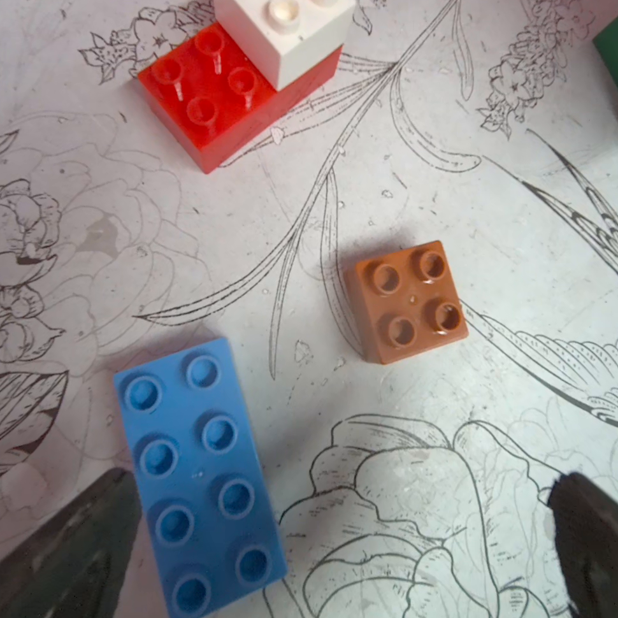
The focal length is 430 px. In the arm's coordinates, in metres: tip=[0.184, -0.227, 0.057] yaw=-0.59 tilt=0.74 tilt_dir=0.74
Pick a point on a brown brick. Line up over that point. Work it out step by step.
Brown brick: pixel (410, 303)
Spot straight below the gripper: (316, 452)
Gap right in the picture ≈ 0.028 m
Gap up in the picture ≈ 0.046 m
Picture right, in the arm's axes = (cos(yaw), sin(yaw)) = (cos(-0.59), sin(-0.59)) = (0.831, -0.556)
Picture up, in the arm's axes = (-sin(yaw), cos(yaw)) = (0.556, 0.831)
Move = gap right × picture right + gap up × picture up = 0.028 × (0.831, -0.556) + 0.046 × (0.556, 0.831) = (0.049, 0.023) m
New position = tip + move = (0.184, -0.227) + (0.049, 0.023) = (0.233, -0.204) m
Distance to move = √(0.049² + 0.023²) = 0.054 m
Lined up before moving (within 0.02 m)? 0.054 ≥ 0.02, so no
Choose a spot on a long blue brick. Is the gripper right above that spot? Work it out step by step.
Long blue brick: pixel (200, 488)
Spot straight below the gripper: (316, 452)
Gap right in the picture ≈ -0.035 m
Gap up in the picture ≈ -0.004 m
Picture right, in the arm's axes = (cos(yaw), sin(yaw)) = (cos(-0.59), sin(-0.59)) = (0.831, -0.556)
Picture up, in the arm's axes = (-sin(yaw), cos(yaw)) = (0.556, 0.831)
Move = gap right × picture right + gap up × picture up = -0.035 × (0.831, -0.556) + (-0.004) × (0.556, 0.831) = (-0.031, 0.016) m
New position = tip + move = (0.184, -0.227) + (-0.031, 0.016) = (0.153, -0.211) m
Distance to move = √((-0.031)² + 0.016²) = 0.035 m
Lined up (within 0.02 m)? 0.035 ≥ 0.02, so no
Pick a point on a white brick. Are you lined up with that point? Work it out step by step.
White brick: pixel (286, 4)
Spot straight below the gripper: (316, 452)
Gap right in the picture ≈ -0.016 m
Gap up in the picture ≈ 0.125 m
Picture right, in the arm's axes = (cos(yaw), sin(yaw)) = (cos(-0.59), sin(-0.59)) = (0.831, -0.556)
Picture up, in the arm's axes = (-sin(yaw), cos(yaw)) = (0.556, 0.831)
Move = gap right × picture right + gap up × picture up = -0.016 × (0.831, -0.556) + 0.125 × (0.556, 0.831) = (0.056, 0.113) m
New position = tip + move = (0.184, -0.227) + (0.056, 0.113) = (0.240, -0.114) m
Distance to move = √(0.056² + 0.113²) = 0.126 m
Lined up (within 0.02 m)? 0.126 ≥ 0.02, so no
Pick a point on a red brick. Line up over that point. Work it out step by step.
Red brick: pixel (213, 102)
Spot straight below the gripper: (316, 452)
Gap right in the picture ≈ -0.038 m
Gap up in the picture ≈ 0.103 m
Picture right, in the arm's axes = (cos(yaw), sin(yaw)) = (cos(-0.59), sin(-0.59)) = (0.831, -0.556)
Picture up, in the arm's axes = (-sin(yaw), cos(yaw)) = (0.556, 0.831)
Move = gap right × picture right + gap up × picture up = -0.038 × (0.831, -0.556) + 0.103 × (0.556, 0.831) = (0.026, 0.107) m
New position = tip + move = (0.184, -0.227) + (0.026, 0.107) = (0.210, -0.120) m
Distance to move = √(0.026² + 0.107²) = 0.110 m
Lined up before moving (within 0.02 m)? 0.110 ≥ 0.02, so no
